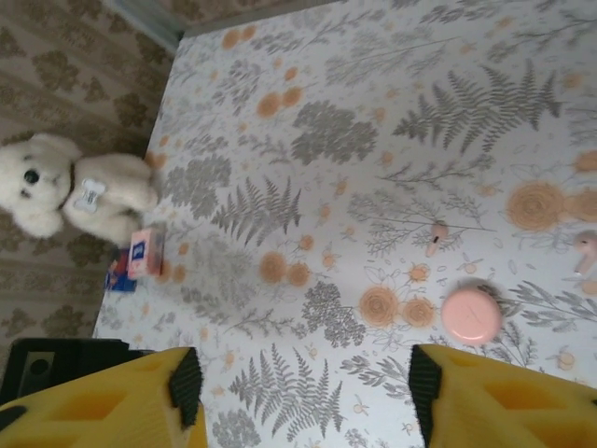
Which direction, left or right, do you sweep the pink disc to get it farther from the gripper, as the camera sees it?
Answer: right
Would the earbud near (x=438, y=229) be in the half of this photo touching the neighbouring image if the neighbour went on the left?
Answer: no
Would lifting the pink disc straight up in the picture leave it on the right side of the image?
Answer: yes
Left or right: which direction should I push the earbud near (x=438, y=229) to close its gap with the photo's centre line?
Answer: left
